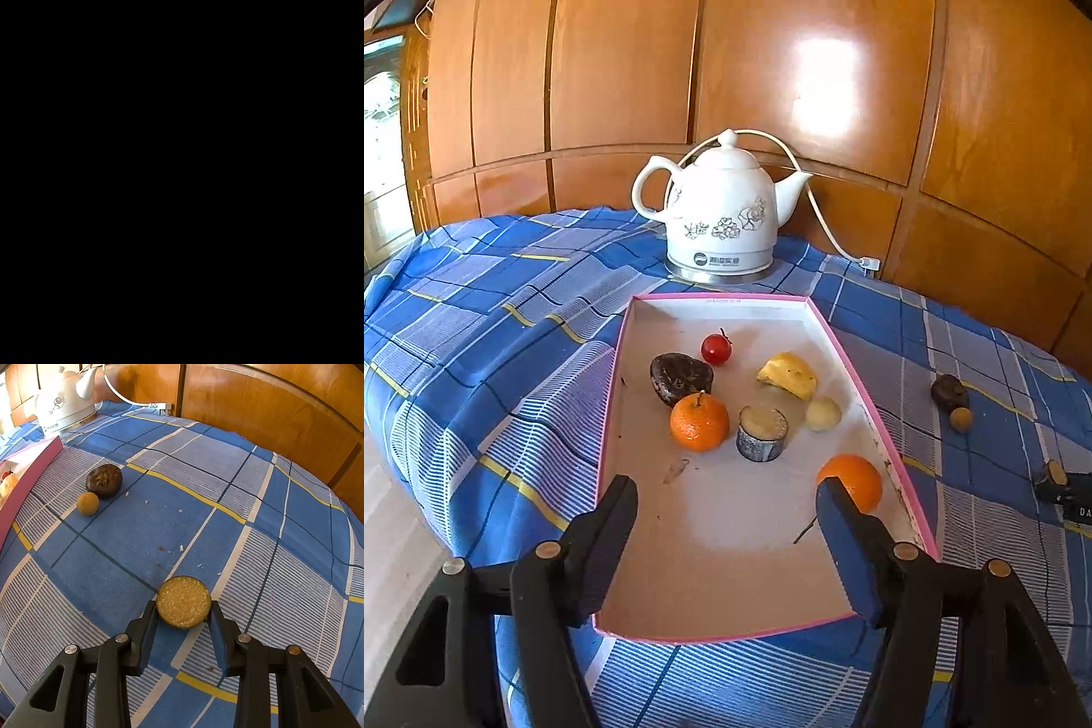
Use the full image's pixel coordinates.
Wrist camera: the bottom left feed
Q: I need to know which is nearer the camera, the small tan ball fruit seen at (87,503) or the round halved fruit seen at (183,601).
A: The round halved fruit
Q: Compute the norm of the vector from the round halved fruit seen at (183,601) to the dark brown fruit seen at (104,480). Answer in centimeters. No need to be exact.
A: 14 cm
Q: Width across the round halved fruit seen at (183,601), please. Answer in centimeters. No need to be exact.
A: 4 cm
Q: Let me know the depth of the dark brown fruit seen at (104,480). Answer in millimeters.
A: 148 mm
